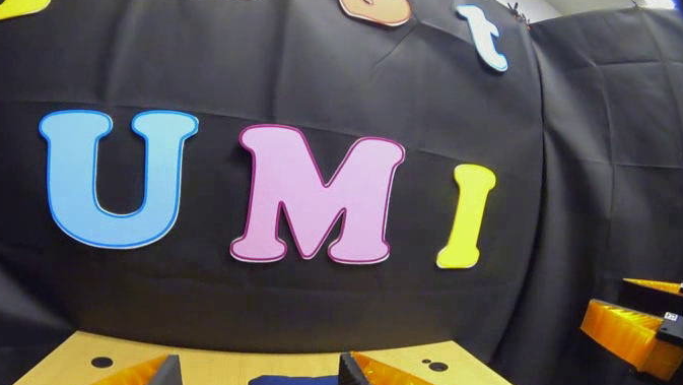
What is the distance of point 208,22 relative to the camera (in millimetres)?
542

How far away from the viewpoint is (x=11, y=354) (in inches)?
14.87

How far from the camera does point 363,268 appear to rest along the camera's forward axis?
0.706 meters

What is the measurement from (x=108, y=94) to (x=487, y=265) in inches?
40.16

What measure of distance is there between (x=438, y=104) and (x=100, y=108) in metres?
0.731

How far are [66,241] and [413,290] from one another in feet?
2.655

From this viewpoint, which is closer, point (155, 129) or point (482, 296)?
point (155, 129)

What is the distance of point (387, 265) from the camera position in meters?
0.723

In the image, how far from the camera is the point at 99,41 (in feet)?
1.513

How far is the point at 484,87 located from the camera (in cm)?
77.7

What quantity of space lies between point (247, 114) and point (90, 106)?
31.8 centimetres

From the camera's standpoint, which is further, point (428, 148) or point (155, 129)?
point (428, 148)

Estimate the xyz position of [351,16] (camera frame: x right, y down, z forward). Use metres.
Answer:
(0.048, -0.451, 0.646)

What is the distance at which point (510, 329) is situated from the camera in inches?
34.98

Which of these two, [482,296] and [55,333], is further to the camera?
[482,296]

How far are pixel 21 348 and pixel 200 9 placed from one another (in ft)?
3.399

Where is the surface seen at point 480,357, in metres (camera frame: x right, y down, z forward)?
(0.508, 0.597, 0.898)

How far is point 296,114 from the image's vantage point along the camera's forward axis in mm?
613

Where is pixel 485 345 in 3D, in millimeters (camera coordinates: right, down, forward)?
(511, 545, 893)

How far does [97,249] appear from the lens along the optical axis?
516mm

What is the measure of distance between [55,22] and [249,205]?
26.23 inches
